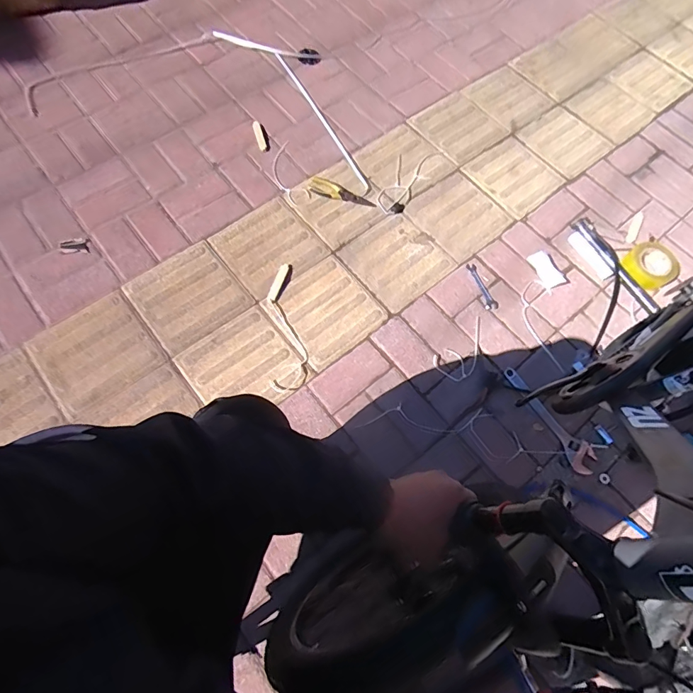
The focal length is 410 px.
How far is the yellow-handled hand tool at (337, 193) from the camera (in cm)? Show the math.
Edge pixels: (308, 184), (376, 207)
Actual size parallel to the image plane ≈ 20.8 cm
Size in pixels = √((376 − 308)² + (207 − 184)²) = 72 px
Depth = focal length × actual size ÷ size in pixels = 410 × 20.8 ÷ 72 = 118.4 cm
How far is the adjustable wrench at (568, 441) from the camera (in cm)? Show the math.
Edge pixels: (511, 368), (591, 475)
Actual size parallel to the image plane ≈ 31.9 cm
Size in pixels = √((591 − 511)² + (475 − 368)²) = 134 px
Depth = focal length × actual size ÷ size in pixels = 410 × 31.9 ÷ 134 = 97.6 cm
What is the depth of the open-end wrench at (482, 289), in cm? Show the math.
Edge pixels: (466, 264), (494, 310)
Actual size parallel to the image plane ≈ 14.5 cm
Size in pixels = √((494 − 466)² + (310 − 264)²) = 54 px
Depth = focal length × actual size ÷ size in pixels = 410 × 14.5 ÷ 54 = 110.1 cm
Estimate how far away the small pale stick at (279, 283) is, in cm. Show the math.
Edge pixels: (289, 263), (271, 303)
Actual size parallel to the image plane ≈ 11.3 cm
Size in pixels = √((289 − 271)² + (303 − 263)²) = 44 px
Depth = focal length × actual size ÷ size in pixels = 410 × 11.3 ÷ 44 = 105.3 cm
